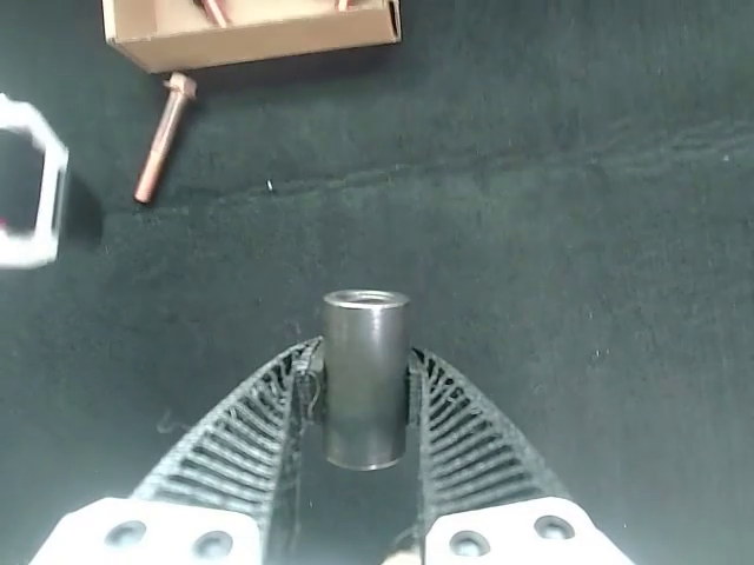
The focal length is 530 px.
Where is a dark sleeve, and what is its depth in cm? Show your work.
Pixel: (364, 394)
Edges: (326, 380), (407, 380)
Span in pixels = 407 − 326 = 81 px
Physical span ≈ 1.9 cm
Distance = focal length × physical span / span in pixels = 530 × 1.9 / 81 = 12.4 cm
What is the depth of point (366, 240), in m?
0.306
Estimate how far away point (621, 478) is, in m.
0.278
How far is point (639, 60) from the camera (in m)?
0.291
